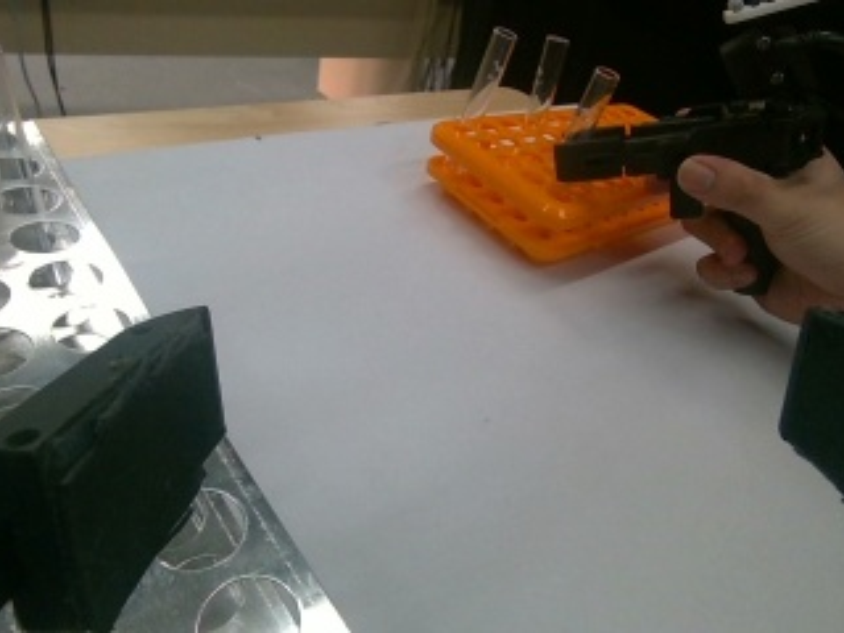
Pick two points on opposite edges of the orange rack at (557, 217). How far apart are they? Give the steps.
Real size ≈ 13.3 cm
Edge pixels: (468, 122), (620, 239)
Size in the image = √((620 - 468)² + (239 - 122)²) = 192 px
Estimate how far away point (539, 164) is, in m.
0.38
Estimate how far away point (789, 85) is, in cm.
29.1
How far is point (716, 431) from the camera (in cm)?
29.1
